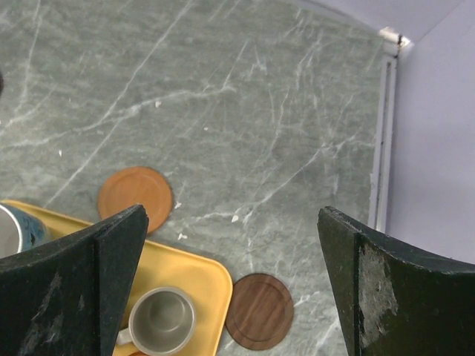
If this photo were placed immediately to the right of another photo, would the yellow tray near (164, 265) be closer to the join than to this photo's outer edge?
yes
After a pan to centre the blue flowered cup that goes twice as far as needed, on which side of centre does the blue flowered cup end up, left or right?
right
Hooking the blue flowered cup and towing it rightward across the picture would take it which way, toward the centre or away from the centre?
toward the centre
